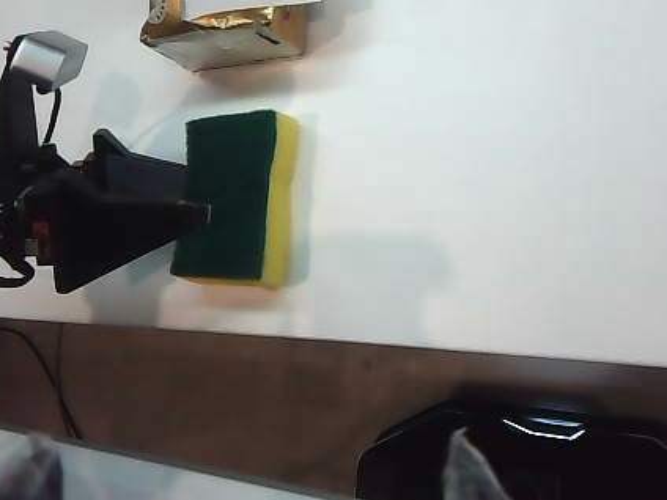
- What's the physical length of the sponge?
- Approximately 0.103 metres
- 0.12 metres wide hole, the sponge pass or not
(Y/N)
- Y
- depth of the sponge
- Approximately 0.428 metres
